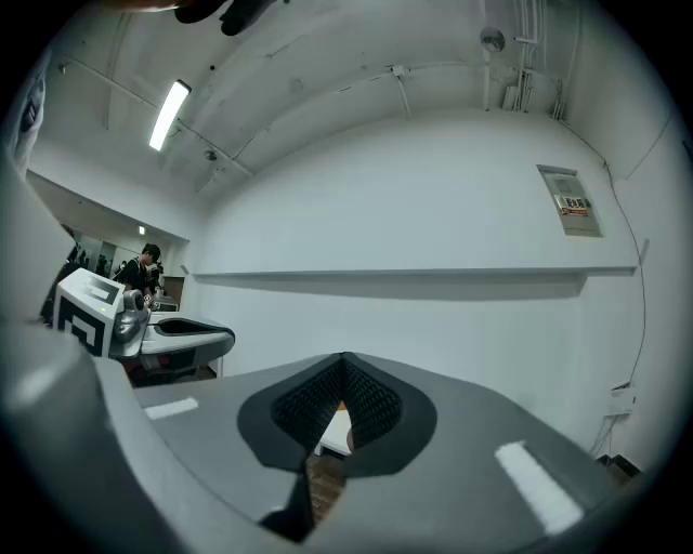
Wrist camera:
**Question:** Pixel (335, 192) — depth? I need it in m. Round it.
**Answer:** 1.19 metres

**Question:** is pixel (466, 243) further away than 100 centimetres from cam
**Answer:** nope

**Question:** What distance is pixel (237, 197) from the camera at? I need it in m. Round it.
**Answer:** 2.16 metres

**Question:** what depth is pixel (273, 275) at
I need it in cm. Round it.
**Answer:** 153 centimetres

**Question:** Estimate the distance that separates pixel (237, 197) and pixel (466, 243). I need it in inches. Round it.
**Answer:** 116 inches

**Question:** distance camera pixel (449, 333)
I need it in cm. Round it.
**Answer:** 80 centimetres

